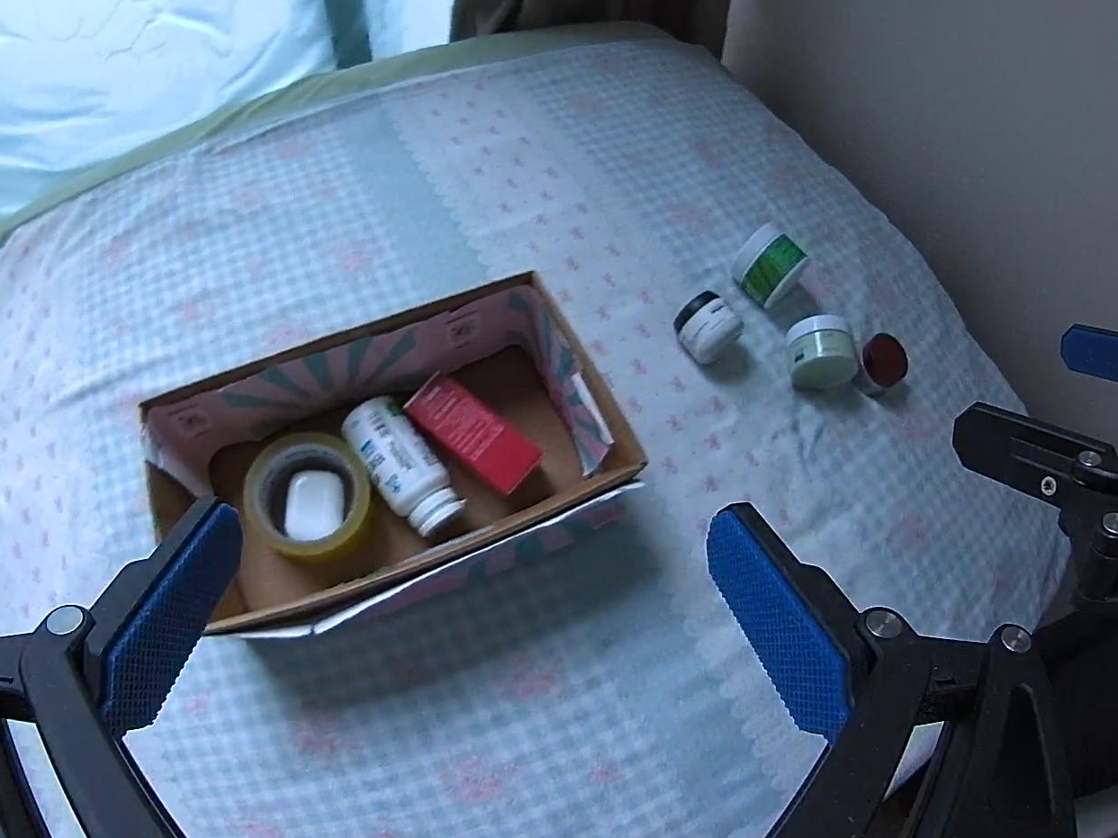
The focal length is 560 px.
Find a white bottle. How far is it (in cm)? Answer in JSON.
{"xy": [401, 464], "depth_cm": 38.9}
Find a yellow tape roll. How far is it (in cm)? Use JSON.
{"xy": [309, 496], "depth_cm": 40.3}
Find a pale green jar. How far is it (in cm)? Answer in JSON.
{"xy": [822, 352], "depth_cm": 42.3}
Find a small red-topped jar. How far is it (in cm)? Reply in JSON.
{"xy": [885, 364], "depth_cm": 43.4}
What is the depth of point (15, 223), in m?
0.570
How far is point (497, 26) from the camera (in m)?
0.788
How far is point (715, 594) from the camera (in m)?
0.377
